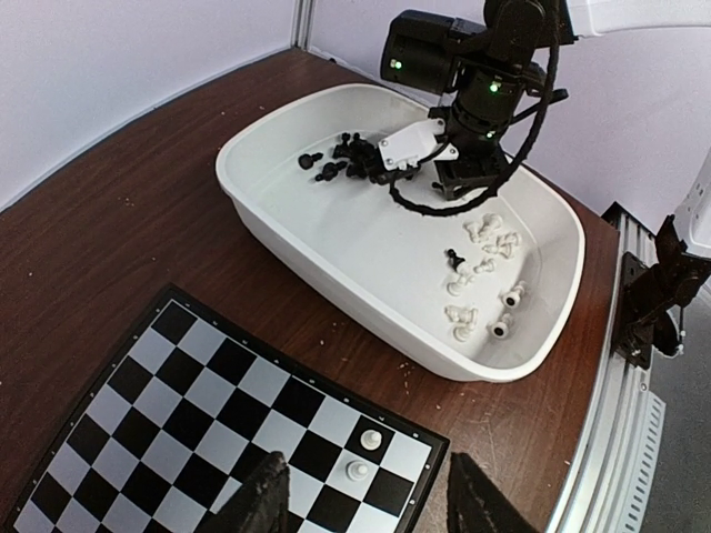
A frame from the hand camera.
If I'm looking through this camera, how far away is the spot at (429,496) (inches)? It's roughly 10.6 inches from the lens.
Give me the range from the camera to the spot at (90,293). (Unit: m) Maybe 0.301 metres.
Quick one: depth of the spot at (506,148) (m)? 0.618 metres from the camera.
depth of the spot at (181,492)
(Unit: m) The depth is 0.221 metres.
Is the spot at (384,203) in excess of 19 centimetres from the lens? yep
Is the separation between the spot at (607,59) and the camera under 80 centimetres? yep
